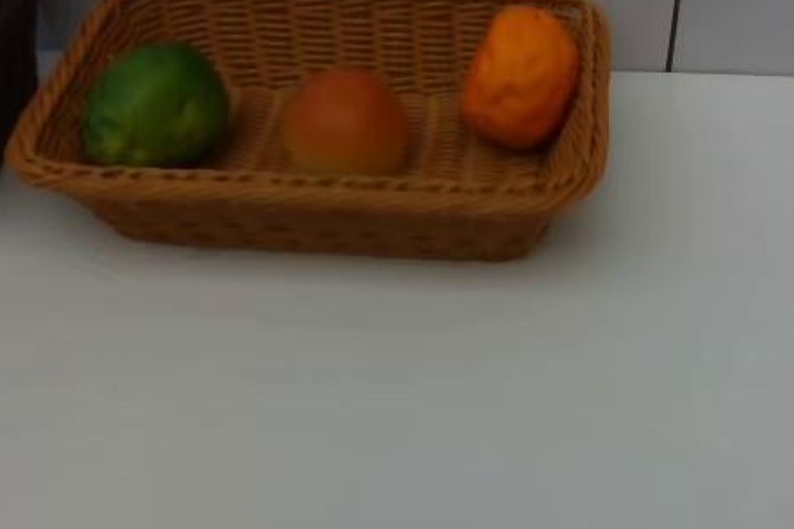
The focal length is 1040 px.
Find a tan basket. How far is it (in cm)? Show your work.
Location: (324, 218)
Edges: (28, 107), (607, 128)
Size in pixels = sqrt((607 - 28)**2 + (128 - 107)**2) = 579 px
True size ~ 30.0 cm
Distance = focal length * true size / size in pixels = 1040 * 30.0 / 579 = 53.9 cm
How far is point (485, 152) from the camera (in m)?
0.612
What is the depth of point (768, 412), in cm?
48.4
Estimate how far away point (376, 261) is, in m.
0.563
